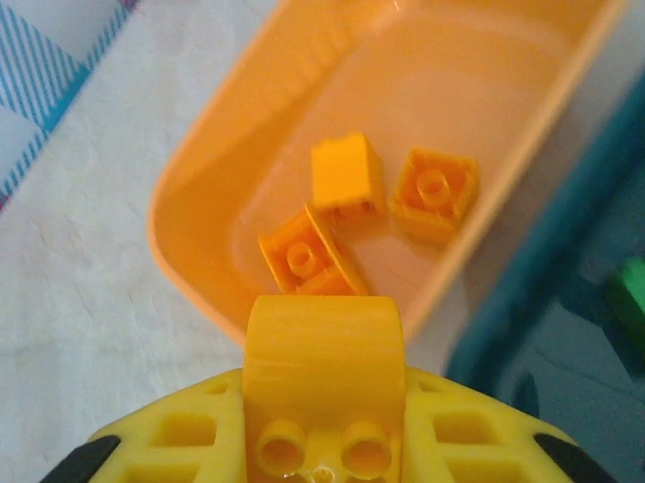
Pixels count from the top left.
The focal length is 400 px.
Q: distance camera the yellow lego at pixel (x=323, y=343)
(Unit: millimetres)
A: ~72 mm
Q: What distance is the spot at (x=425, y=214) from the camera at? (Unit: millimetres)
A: ~183 mm
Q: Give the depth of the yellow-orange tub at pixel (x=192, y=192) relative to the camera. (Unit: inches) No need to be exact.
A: ~9 in
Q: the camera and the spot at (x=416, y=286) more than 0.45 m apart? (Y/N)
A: N
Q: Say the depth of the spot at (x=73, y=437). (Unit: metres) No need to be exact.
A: ~0.27 m
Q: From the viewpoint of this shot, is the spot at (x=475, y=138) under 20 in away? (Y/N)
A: Y
